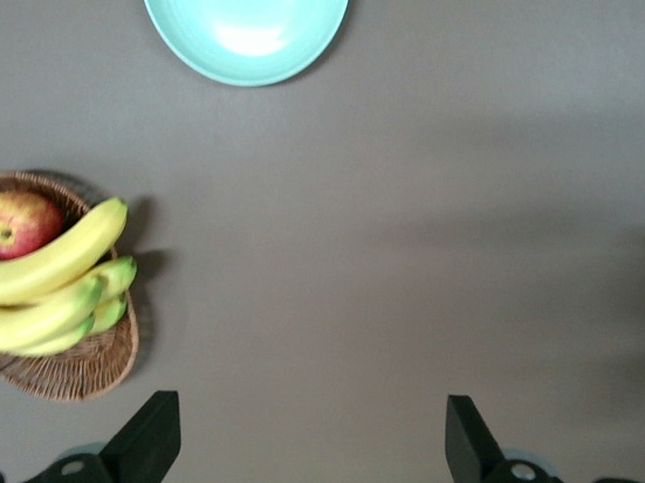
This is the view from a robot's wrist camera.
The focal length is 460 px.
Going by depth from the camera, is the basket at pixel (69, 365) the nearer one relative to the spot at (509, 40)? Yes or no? No
